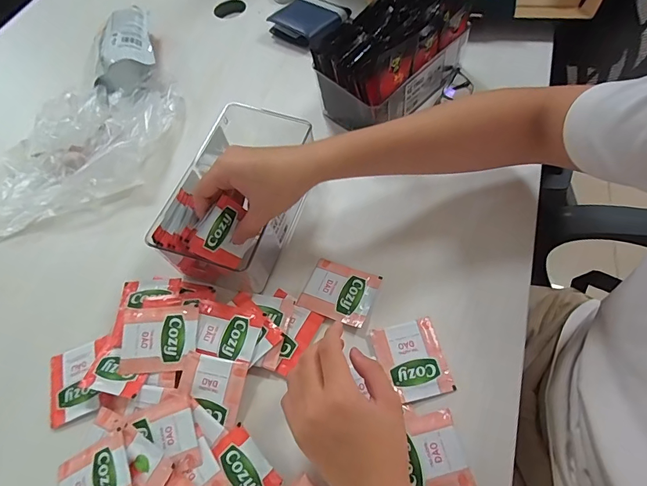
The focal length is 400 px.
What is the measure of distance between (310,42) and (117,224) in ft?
1.30

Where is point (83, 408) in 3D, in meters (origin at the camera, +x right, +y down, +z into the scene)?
(-0.238, 0.165, 0.407)

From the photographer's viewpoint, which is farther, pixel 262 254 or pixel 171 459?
pixel 262 254

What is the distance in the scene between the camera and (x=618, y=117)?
1.010ft

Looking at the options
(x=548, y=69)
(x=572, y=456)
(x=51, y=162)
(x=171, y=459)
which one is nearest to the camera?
(x=171, y=459)

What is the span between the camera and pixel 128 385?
0.40 meters

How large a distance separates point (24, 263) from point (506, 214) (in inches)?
23.65

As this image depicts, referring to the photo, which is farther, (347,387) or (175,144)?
(175,144)

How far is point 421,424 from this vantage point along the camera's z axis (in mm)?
353

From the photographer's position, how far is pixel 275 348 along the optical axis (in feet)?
1.32

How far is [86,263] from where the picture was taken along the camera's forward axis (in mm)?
517

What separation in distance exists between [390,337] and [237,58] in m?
0.52

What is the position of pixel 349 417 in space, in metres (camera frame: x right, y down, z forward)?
(0.020, 0.129, 0.289)

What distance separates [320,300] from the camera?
42.7cm

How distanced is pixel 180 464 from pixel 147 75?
1.819 ft

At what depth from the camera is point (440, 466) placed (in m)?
0.33

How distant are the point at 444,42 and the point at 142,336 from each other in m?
0.51

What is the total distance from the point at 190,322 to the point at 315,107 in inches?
13.72

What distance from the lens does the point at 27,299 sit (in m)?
0.50

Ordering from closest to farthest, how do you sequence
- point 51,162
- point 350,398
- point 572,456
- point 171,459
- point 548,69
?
point 350,398
point 171,459
point 572,456
point 51,162
point 548,69

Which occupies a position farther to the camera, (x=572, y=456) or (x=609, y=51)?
(x=609, y=51)

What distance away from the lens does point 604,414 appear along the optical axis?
0.37 meters

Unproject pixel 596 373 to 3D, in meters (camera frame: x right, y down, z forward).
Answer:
(0.284, 0.135, 0.393)
